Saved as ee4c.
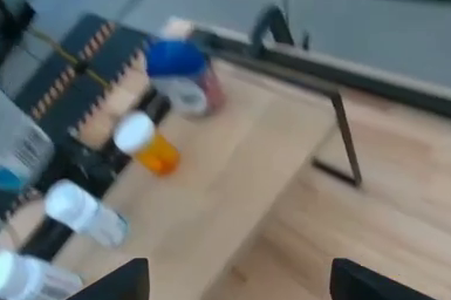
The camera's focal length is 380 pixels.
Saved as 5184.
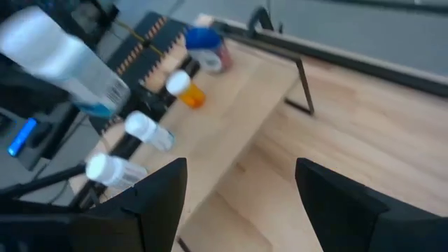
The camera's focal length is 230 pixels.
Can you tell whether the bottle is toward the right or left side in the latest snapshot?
Left.
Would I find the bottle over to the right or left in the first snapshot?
Left.
